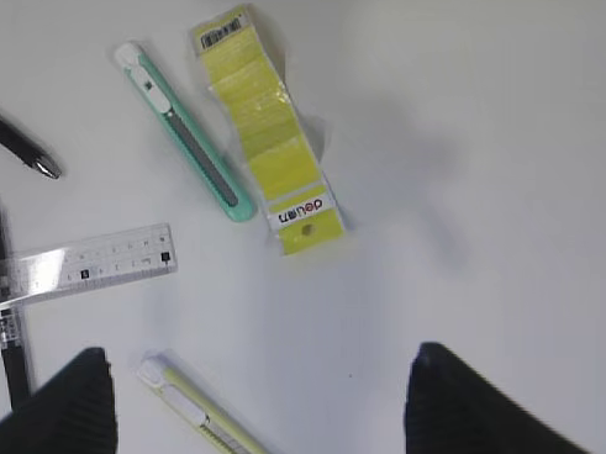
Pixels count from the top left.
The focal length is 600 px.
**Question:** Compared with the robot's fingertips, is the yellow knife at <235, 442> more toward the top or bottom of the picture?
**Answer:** The yellow knife at <235, 442> is nearer the bottom of the picture than the robot's fingertips.

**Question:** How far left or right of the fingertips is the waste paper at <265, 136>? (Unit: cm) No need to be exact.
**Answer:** 1 centimeter to the right.

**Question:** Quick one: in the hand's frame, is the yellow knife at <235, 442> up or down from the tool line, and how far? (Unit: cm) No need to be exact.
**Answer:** Move 17 centimeters down.

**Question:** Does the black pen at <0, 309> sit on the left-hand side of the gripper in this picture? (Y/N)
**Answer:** Y.

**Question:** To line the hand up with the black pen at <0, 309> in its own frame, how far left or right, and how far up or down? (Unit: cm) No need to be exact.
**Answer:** Shift 15 centimeters to the left and 12 centimeters down.

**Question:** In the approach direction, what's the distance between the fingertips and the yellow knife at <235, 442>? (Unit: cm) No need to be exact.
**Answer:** 16 centimeters.

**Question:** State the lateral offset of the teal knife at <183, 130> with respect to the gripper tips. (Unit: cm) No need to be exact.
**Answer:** 4 centimeters to the left.

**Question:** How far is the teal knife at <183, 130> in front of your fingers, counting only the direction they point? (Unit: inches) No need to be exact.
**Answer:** 10 inches.

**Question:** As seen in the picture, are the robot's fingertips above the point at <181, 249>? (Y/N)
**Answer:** N.

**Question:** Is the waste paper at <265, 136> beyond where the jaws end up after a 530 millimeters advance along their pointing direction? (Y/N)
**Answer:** N.

